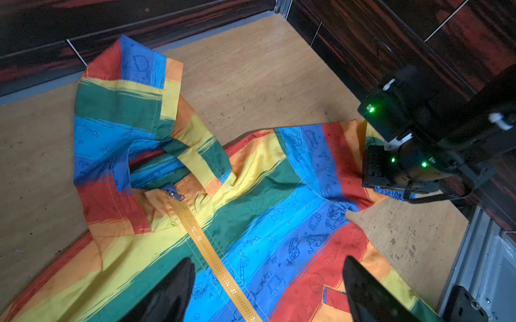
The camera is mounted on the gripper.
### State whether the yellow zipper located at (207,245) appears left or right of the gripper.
Left

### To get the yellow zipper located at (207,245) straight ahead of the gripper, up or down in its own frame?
Down

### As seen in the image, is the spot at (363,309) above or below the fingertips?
Below

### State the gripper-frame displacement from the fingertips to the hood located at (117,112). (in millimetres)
Left by 232 mm, up by 25 mm, forward by 228 mm

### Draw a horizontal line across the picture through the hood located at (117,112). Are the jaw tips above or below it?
Below

